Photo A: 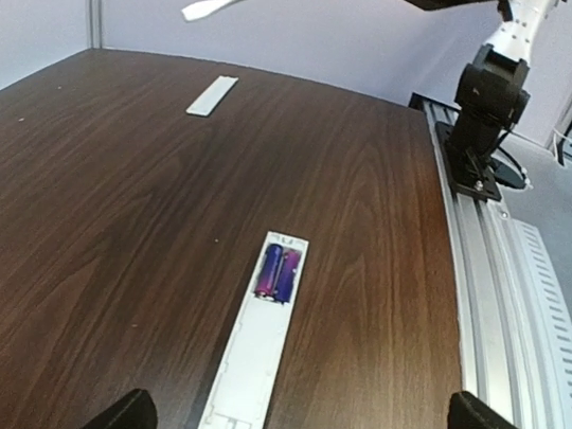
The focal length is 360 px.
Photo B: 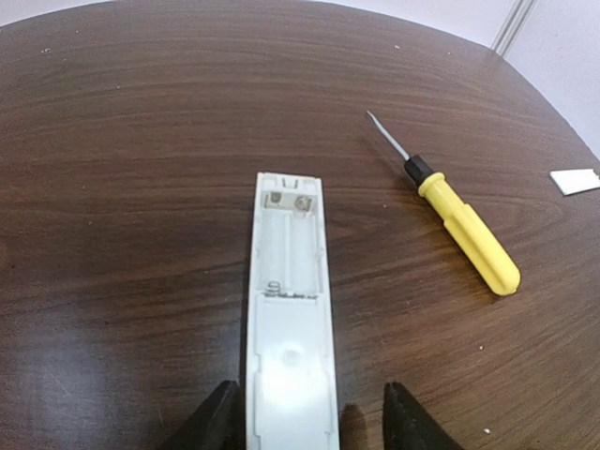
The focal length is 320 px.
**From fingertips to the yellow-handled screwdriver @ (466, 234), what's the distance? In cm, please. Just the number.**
12.2

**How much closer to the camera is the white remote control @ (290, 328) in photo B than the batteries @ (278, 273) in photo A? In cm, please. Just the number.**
12.2

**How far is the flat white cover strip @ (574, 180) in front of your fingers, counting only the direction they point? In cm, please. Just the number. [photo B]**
20.5

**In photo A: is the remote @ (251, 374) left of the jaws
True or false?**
true

